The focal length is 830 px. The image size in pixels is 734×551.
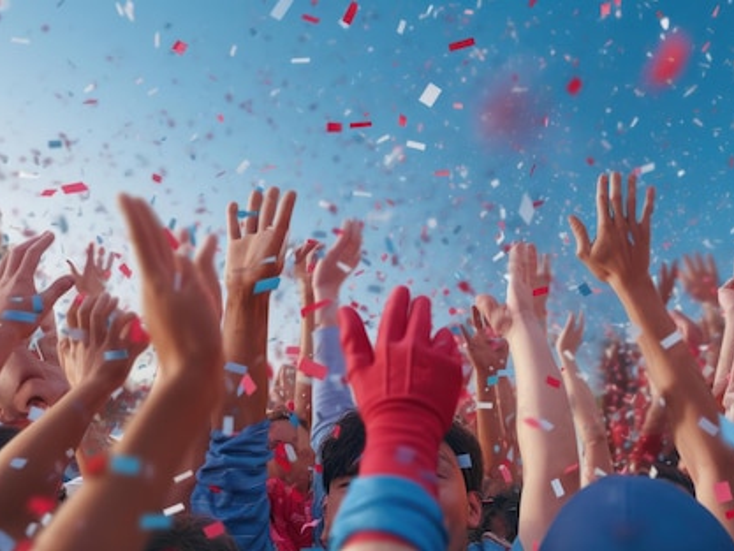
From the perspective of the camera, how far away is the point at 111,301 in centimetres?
376

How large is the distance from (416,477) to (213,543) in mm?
1386

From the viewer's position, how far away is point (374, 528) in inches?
75.6

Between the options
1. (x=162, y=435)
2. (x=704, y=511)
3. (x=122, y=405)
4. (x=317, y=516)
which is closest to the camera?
(x=162, y=435)

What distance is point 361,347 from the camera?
2.41 m

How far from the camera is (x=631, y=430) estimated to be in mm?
9323

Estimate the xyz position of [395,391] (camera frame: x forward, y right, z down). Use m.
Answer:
(2.26, 0.08, 0.32)

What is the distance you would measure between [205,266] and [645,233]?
6.99ft

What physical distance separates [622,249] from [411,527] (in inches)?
84.7

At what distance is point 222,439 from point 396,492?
1825 millimetres

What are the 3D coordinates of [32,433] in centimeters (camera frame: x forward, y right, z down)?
(270, -106, 50)

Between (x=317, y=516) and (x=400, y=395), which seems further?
(x=317, y=516)

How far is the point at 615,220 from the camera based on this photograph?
373 cm

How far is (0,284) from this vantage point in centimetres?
404

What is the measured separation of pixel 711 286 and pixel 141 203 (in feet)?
26.2

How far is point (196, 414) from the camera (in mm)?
2068

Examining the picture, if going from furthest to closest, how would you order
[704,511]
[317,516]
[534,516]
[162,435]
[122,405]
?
[122,405] > [317,516] > [534,516] > [704,511] > [162,435]

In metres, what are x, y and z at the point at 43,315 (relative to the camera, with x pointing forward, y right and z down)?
(3.88, -1.48, 0.18)

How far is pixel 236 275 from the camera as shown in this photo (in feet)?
13.5

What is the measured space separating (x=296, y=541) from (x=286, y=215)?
2.01 meters

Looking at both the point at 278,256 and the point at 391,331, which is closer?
the point at 391,331

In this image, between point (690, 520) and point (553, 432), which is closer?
point (690, 520)

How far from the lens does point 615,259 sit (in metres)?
3.68
